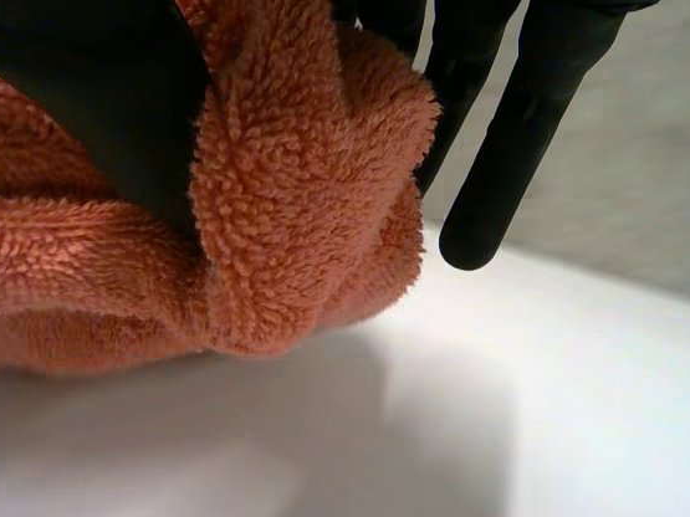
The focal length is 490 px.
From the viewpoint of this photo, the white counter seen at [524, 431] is 0.22 metres away.
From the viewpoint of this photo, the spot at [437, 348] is 0.27 metres away.
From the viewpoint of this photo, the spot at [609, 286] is 0.50 metres away.
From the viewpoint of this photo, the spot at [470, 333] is 0.30 metres away.
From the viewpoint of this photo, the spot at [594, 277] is 0.53 metres away.
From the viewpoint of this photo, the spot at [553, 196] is 0.56 metres away.
